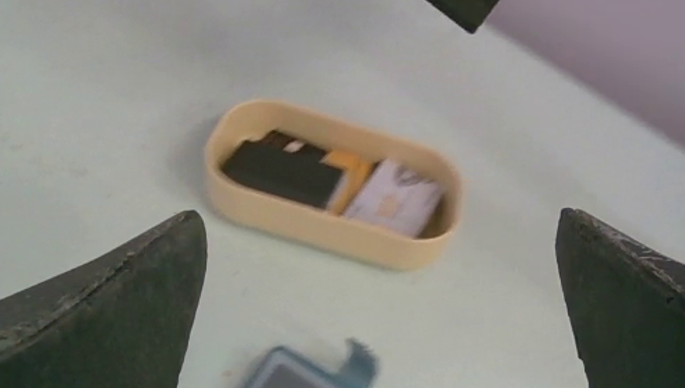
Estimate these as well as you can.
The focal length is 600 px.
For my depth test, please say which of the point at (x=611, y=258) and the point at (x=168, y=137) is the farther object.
the point at (x=168, y=137)
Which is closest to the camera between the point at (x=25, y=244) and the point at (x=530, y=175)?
the point at (x=25, y=244)
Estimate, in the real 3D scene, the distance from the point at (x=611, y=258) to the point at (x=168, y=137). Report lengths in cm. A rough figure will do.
about 43 cm
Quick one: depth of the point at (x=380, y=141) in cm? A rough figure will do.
about 48 cm
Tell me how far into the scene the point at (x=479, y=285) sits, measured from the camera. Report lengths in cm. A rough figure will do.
about 45 cm
